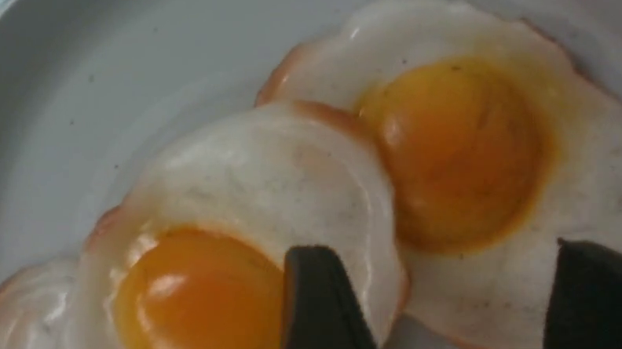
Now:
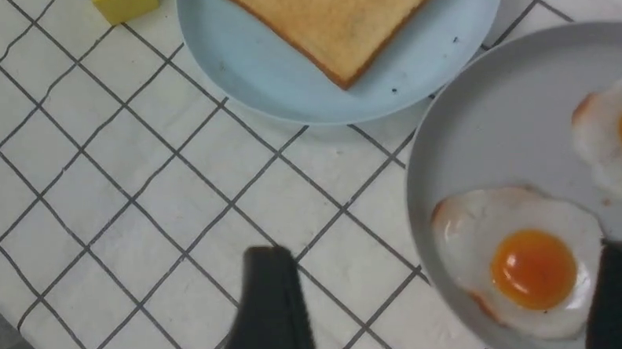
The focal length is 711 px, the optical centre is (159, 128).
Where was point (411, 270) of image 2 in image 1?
out of view
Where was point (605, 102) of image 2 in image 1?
[324, 70]
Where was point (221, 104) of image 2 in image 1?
out of view
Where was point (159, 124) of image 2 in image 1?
out of view
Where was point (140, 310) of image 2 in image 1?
out of view
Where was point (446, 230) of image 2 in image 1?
out of view
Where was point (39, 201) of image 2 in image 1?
out of view
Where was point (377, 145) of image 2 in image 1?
out of view
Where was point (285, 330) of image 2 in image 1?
on the gripper
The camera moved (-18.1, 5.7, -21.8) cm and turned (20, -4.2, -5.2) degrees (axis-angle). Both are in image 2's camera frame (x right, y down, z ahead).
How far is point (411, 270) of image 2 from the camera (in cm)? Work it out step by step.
In image 1: out of view, so can't triangulate
Depth ≈ 37.2 cm
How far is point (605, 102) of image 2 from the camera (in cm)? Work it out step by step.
In image 1: (324, 70)
Lens distortion: small
Corrected for the turn = (324, 70) rotated by (-20, 4.2, 5.2) degrees = (381, 343)
Shift in y = 343 − 102 = 241 px
Pixels from centre = 343 − 128 = 215 px
Depth = (focal length × move down − pixels from centre × move ahead) ÷ shift = (711 × 5.7 − 215 × (-21.8)) ÷ 241 = (4052.7 − (-4687)) ÷ 241 = 8739.7 ÷ 241 = 36.3 cm
